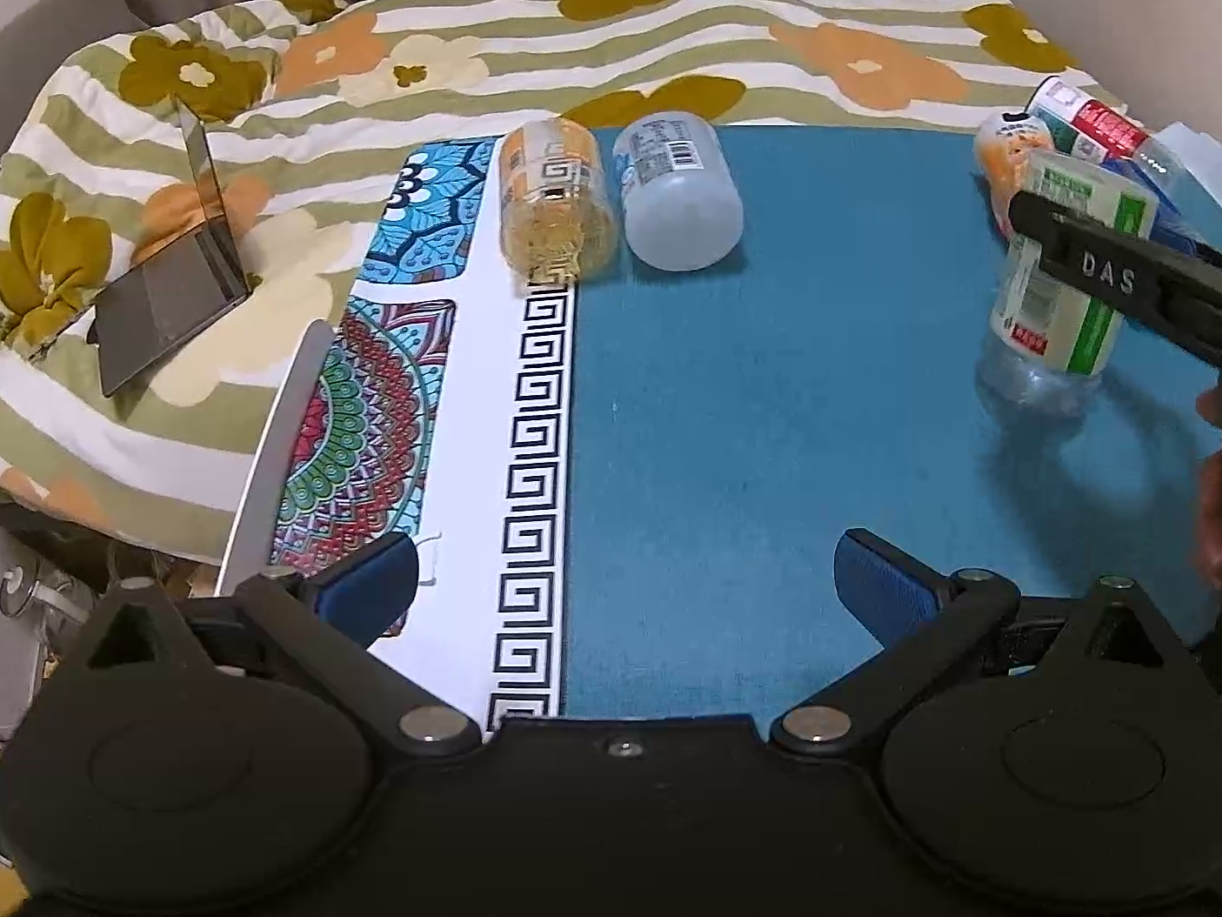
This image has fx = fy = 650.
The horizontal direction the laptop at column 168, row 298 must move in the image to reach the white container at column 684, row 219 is right.
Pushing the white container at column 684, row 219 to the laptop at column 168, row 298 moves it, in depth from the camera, farther
